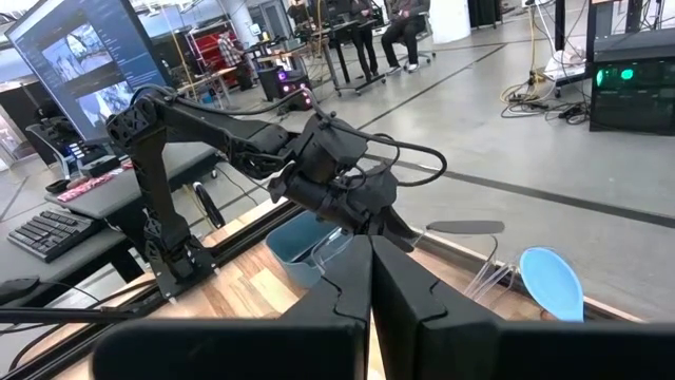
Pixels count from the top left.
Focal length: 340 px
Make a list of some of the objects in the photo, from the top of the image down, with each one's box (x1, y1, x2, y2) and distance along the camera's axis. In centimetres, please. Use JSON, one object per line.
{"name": "computer monitor", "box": [5, 0, 170, 144], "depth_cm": 96.5}
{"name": "office chair", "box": [398, 12, 437, 72], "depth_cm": 561.2}
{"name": "black computer tower", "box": [590, 58, 675, 135], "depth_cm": 218.6}
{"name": "black computer tower", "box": [258, 66, 311, 111], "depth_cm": 547.6}
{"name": "black computer mouse", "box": [45, 179, 71, 194], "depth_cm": 127.5}
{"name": "black keyboard", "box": [7, 211, 102, 263], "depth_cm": 102.8}
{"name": "blue plastic bin", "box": [266, 211, 351, 288], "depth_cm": 72.0}
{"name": "light blue spoon", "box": [520, 247, 583, 322], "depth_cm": 41.6}

